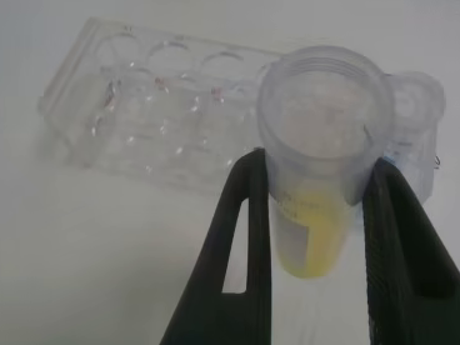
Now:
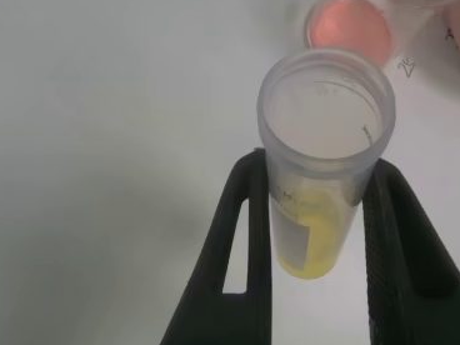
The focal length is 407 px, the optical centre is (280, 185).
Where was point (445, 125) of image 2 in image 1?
out of view
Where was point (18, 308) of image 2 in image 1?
out of view
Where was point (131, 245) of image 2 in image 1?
out of view
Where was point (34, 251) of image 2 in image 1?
out of view
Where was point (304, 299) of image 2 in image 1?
out of view
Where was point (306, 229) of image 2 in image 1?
moved
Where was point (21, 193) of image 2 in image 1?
out of view
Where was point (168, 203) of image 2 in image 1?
out of view
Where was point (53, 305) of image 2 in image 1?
out of view
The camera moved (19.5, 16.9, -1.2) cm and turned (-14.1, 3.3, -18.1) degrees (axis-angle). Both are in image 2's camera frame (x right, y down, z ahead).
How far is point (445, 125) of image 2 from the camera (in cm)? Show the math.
Match in image 1: out of view, so can't triangulate
Estimated depth: about 33.4 cm
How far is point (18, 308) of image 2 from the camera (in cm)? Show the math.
Match in image 1: out of view, so can't triangulate
Estimated depth: about 26.0 cm
